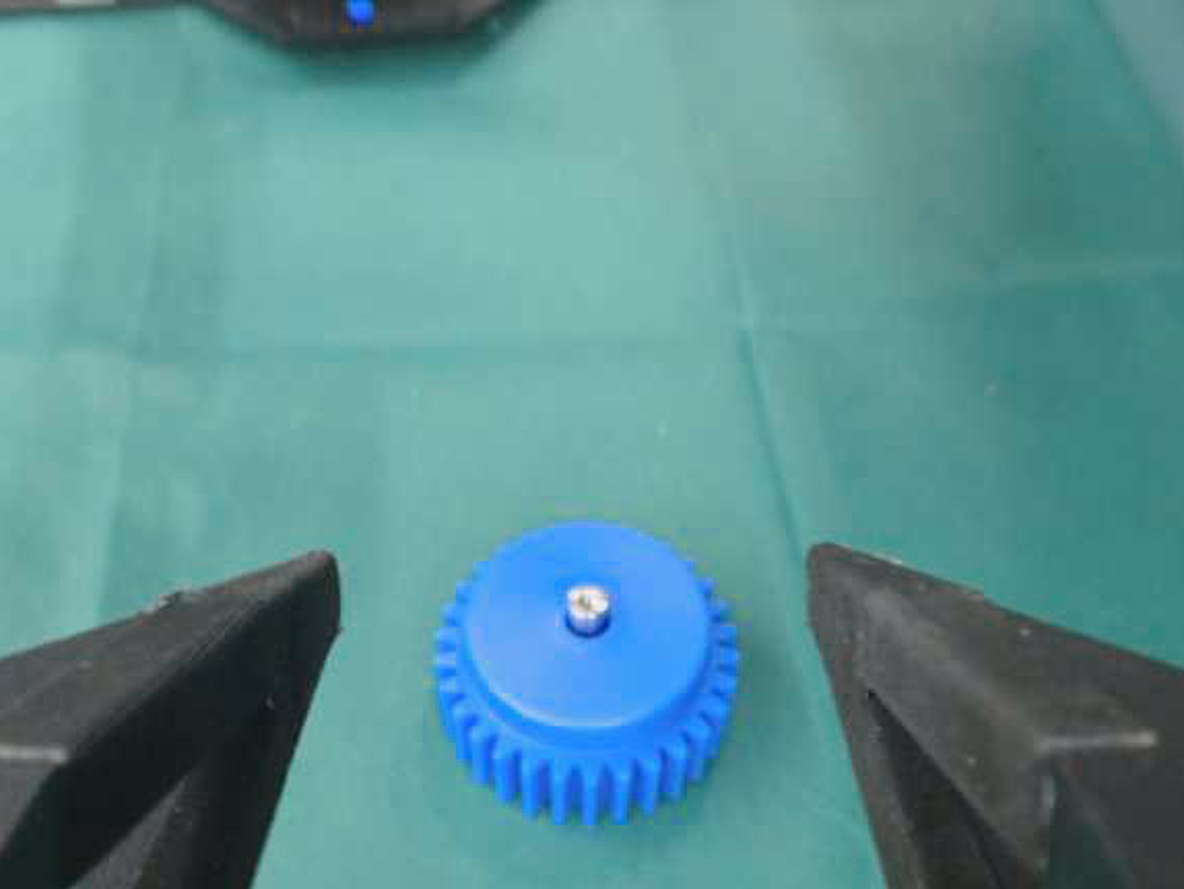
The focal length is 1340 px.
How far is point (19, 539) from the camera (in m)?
0.443
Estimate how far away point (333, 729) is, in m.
0.402
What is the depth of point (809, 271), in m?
0.520
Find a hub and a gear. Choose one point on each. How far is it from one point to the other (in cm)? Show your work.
Hub: at (584, 607), depth ~ 37.7 cm
Gear: at (584, 665), depth ~ 37.4 cm
Difference across the image ~ 1.6 cm
Depth difference = 37.7 - 37.4 = 0.3 cm
Total distance = sqrt(difference across the image**2 + depth difference**2) = sqrt(1.6**2 + 0.3**2) = 1.6 cm
